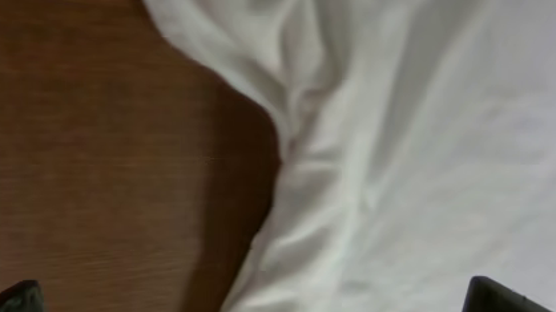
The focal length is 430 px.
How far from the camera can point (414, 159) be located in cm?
20.5

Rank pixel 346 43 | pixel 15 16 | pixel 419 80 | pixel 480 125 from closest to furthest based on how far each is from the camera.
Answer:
pixel 15 16, pixel 346 43, pixel 419 80, pixel 480 125

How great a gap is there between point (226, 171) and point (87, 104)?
0.058 metres

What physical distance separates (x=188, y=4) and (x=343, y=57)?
64 mm

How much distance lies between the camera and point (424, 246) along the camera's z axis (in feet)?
0.753

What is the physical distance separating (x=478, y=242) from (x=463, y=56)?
0.109 metres

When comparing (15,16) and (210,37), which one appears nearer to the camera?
(15,16)

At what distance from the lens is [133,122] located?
150 millimetres

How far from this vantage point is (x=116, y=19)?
13.7 cm

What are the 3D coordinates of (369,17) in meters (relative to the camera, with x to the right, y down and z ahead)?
(0.036, -0.055, 0.171)

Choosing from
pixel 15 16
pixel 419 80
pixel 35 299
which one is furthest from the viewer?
pixel 419 80

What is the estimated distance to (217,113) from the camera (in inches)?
6.37

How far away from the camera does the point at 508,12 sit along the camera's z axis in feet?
0.651

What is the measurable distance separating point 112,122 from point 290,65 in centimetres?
6.8

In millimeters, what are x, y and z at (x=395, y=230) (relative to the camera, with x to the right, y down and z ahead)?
(58, 37, 217)

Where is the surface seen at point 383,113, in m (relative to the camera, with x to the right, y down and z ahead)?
(0.046, -0.019, 0.189)

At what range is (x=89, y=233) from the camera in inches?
6.20

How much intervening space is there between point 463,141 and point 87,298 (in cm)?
18.3

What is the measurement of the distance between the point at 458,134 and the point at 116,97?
157 millimetres

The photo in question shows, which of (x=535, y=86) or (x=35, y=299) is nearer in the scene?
(x=35, y=299)

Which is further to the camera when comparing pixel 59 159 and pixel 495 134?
pixel 495 134

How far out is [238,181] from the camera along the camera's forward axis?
0.175 m

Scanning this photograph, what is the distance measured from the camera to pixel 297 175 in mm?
181
